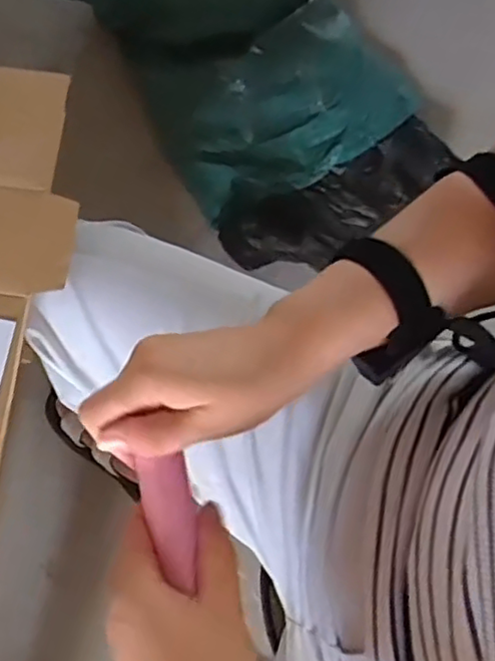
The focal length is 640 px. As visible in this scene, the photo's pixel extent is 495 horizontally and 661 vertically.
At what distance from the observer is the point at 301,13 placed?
105.5 cm

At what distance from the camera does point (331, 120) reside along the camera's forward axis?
1128 mm

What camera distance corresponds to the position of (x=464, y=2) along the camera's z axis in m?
1.475

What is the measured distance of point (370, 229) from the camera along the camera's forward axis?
3.757 feet

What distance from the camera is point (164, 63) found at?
1125mm

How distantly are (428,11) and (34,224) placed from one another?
1270mm

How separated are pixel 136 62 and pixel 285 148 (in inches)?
12.55

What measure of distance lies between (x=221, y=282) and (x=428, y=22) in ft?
4.088

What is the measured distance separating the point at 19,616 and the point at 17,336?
0.602 m

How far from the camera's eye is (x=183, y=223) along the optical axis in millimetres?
1320

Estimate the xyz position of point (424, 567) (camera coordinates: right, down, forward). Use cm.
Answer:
(9.1, 12.4, 39.4)

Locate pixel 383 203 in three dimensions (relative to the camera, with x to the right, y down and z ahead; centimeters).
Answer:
(22.8, -23.0, 115.6)

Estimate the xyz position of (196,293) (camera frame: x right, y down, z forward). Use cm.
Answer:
(-4.7, -3.5, 56.1)

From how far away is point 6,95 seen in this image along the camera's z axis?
1.905 ft

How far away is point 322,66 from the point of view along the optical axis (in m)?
1.094

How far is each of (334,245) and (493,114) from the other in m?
0.383

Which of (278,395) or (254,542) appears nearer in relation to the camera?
(278,395)

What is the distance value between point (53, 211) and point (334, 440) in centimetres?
31.1

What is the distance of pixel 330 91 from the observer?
1114 millimetres
